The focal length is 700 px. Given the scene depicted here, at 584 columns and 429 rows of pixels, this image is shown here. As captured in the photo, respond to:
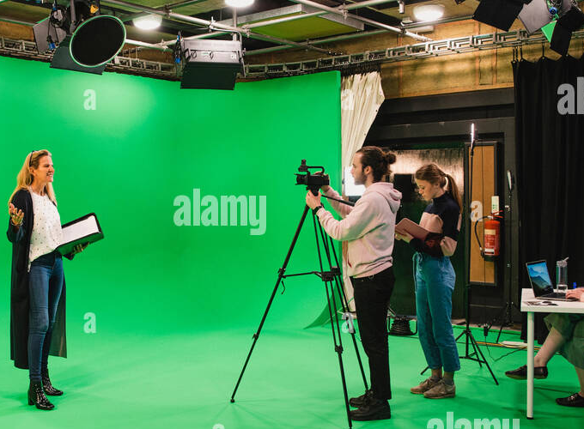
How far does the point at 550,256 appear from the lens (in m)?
6.91

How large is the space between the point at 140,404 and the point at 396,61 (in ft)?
16.3

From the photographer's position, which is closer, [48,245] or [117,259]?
[48,245]

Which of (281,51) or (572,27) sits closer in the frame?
(572,27)

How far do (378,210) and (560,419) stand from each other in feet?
5.58

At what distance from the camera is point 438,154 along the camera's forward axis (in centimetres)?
796

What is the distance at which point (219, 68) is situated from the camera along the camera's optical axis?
699 cm

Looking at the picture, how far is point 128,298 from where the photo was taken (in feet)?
26.1

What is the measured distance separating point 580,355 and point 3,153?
5.54 meters

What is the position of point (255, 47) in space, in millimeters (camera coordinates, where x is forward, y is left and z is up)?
(8860, 474, 2085)

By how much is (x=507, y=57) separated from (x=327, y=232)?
403 centimetres

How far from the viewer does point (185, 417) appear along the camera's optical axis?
4178 mm

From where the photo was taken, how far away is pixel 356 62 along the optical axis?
8.08m

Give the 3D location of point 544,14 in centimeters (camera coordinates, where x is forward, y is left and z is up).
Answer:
(506, -171, 136)

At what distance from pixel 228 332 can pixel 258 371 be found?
163 cm

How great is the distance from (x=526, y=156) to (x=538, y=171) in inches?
7.0

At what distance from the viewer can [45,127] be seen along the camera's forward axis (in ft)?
24.1

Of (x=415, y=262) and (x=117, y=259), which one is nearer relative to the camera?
(x=415, y=262)

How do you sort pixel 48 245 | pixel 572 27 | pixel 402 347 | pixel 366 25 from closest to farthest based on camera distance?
pixel 48 245 → pixel 572 27 → pixel 402 347 → pixel 366 25

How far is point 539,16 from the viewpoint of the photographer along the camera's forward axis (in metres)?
5.06

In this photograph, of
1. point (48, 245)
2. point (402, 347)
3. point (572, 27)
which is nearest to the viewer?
point (48, 245)

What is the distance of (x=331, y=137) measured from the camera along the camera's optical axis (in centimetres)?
831

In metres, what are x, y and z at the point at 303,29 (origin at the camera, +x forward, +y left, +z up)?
(7.67, -0.11, 1.98)
